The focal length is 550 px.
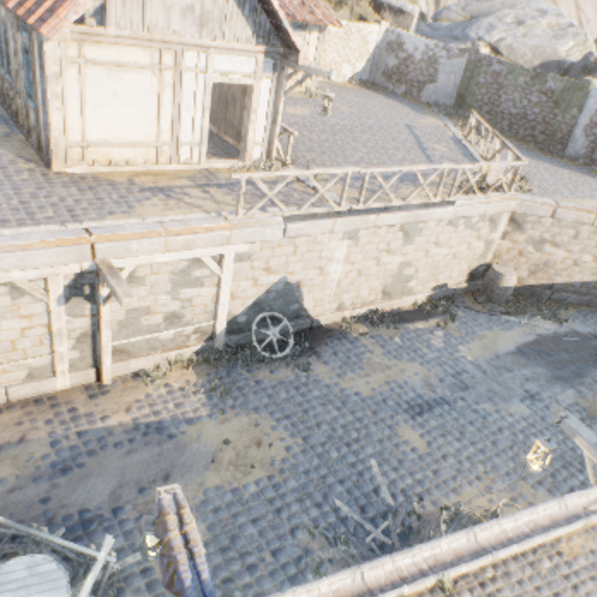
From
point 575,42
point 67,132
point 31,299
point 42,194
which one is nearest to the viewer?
point 31,299

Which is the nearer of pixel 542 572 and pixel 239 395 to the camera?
pixel 542 572

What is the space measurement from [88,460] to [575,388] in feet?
41.1

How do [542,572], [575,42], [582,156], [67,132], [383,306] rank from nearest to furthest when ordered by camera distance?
[542,572] < [67,132] < [383,306] < [582,156] < [575,42]

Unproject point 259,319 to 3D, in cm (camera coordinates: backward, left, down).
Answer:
(-1403, 97, 58)

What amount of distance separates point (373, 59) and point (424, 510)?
90.2ft

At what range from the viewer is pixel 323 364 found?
13912 mm

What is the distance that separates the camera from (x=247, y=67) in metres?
14.3

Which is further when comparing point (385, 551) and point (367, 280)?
point (367, 280)

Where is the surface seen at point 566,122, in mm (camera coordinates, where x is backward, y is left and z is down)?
(-24415, -11934, -7739)

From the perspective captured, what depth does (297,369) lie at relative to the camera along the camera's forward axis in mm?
13528

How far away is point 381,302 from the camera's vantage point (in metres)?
16.5

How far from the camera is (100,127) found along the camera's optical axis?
13.0 meters

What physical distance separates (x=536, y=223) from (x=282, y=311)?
31.5 ft

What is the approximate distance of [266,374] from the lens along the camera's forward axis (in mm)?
13178

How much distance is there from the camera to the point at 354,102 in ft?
88.1

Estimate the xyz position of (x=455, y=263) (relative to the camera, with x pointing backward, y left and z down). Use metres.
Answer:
(-17.75, -5.11, -1.10)

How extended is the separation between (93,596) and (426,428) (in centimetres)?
775

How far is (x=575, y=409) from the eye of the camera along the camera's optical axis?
1410 cm

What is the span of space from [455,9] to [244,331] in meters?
29.0

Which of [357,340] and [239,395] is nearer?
[239,395]

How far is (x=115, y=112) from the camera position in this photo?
13.1 m

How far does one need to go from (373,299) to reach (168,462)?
8116 millimetres
